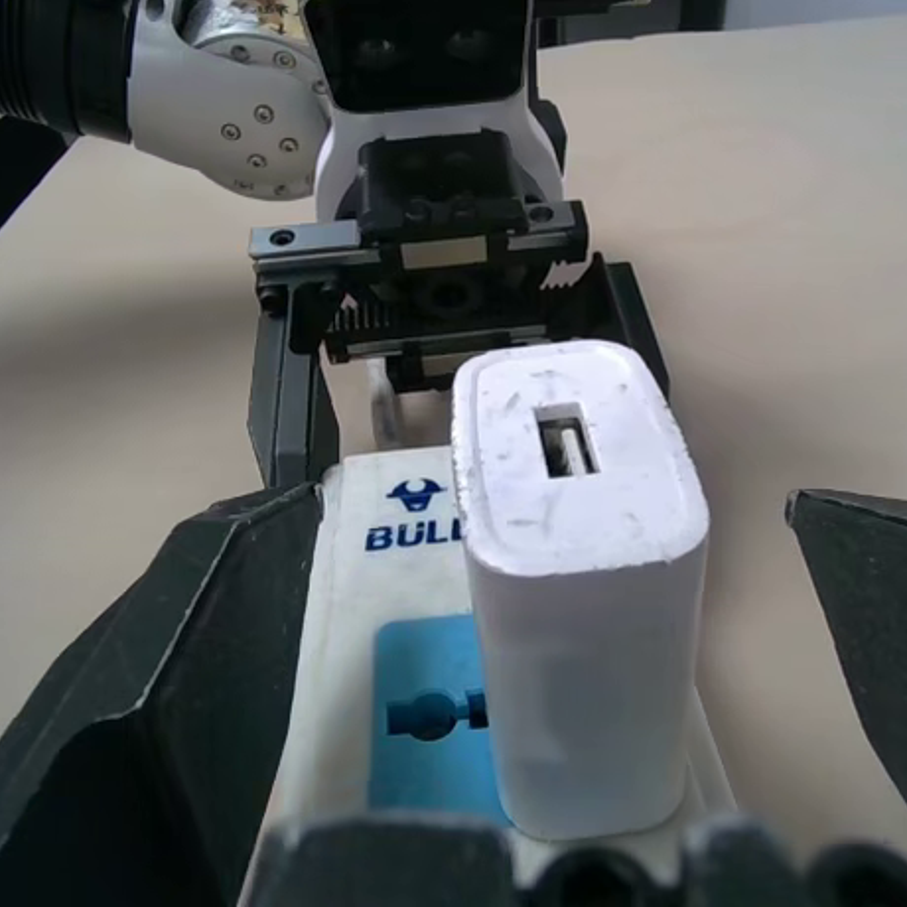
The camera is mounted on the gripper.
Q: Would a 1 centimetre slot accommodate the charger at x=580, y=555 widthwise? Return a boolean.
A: false
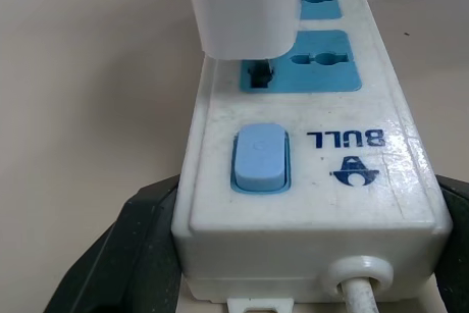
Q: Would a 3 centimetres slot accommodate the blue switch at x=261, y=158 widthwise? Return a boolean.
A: true
